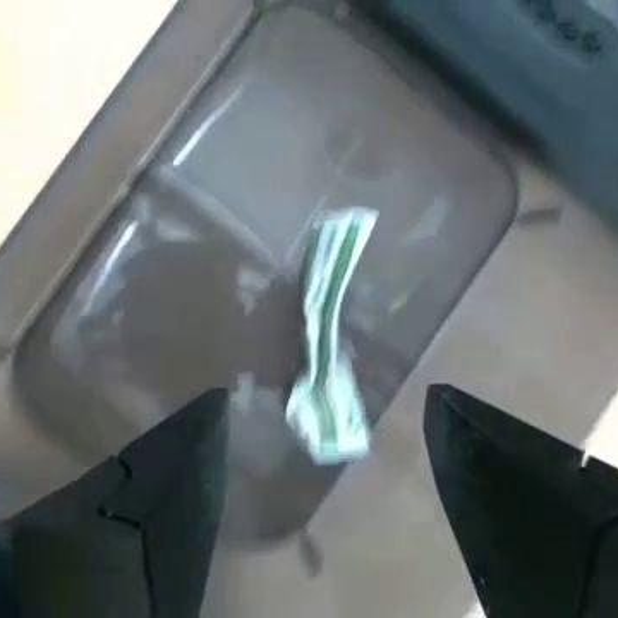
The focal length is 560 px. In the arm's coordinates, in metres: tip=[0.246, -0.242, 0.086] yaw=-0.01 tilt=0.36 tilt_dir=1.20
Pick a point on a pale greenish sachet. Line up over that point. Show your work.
Pale greenish sachet: at (330, 337)
Where the gripper would land: (269, 360)
Offset right in the picture ≈ 0.021 m
Offset up in the picture ≈ 0.008 m
Picture right, in the arm's axes = (cos(yaw), sin(yaw)) = (cos(-0.01), sin(-0.01)) = (1.000, -0.010)
Picture up, in the arm's axes = (-sin(yaw), cos(yaw)) = (0.010, 1.000)
Move = offset right · picture right + offset up · picture up = 0.021 · (1.000, -0.010) + 0.008 · (0.010, 1.000) = (0.021, 0.008) m
Goal = tip + move = (0.246, -0.242) + (0.021, 0.008) = (0.267, -0.234) m
Length of the move = √(0.021² + 0.008²) = 0.022 m
Lined up before moving (within 0.02 m)? 0.022 ≥ 0.02, so no
